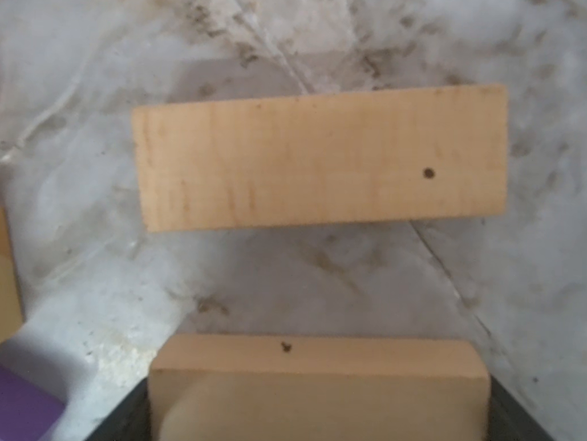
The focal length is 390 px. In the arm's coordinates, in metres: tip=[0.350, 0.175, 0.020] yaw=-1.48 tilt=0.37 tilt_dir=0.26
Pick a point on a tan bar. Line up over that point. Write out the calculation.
Tan bar: pixel (318, 430)
Going straight down, the gripper lands at: (313, 397)
Offset right in the picture: about 0.001 m
Offset up in the picture: about 0.001 m
Picture right, in the arm's axes = (cos(yaw), sin(yaw)) = (cos(-1.48), sin(-1.48)) = (0.091, -0.996)
Picture up, in the arm's axes = (-sin(yaw), cos(yaw)) = (0.996, 0.091)
Move = offset right * picture right + offset up * picture up = 0.001 * (0.091, -0.996) + 0.001 * (0.996, 0.091) = (0.001, -0.001) m
Target = tip + move = (0.350, 0.175) + (0.001, -0.001) = (0.351, 0.174) m
Length of the move = sqrt(0.001^2 + (-0.001)^2) = 0.001 m
Lined up already (within 0.02 m)? 0.001 < 0.02, so yes
